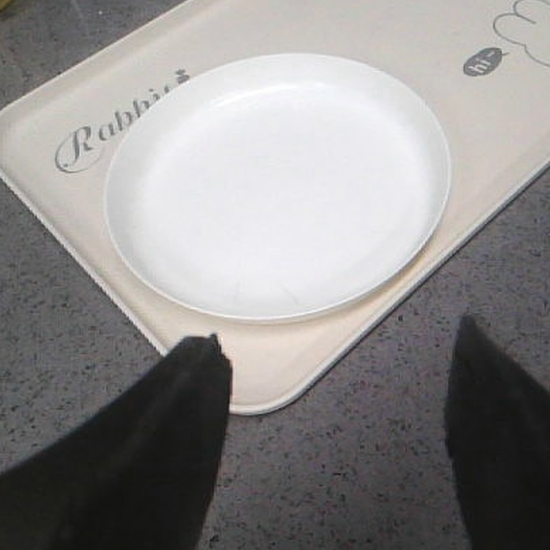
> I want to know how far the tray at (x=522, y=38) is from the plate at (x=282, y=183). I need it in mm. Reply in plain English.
Going straight from the tray at (x=522, y=38) to the plate at (x=282, y=183) covers 189 millimeters.
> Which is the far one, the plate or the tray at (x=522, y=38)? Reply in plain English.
Out of the plate and the tray at (x=522, y=38), the one further from the camera is the tray.
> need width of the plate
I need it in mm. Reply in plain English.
Side to side, the width of the plate is about 181 millimeters.
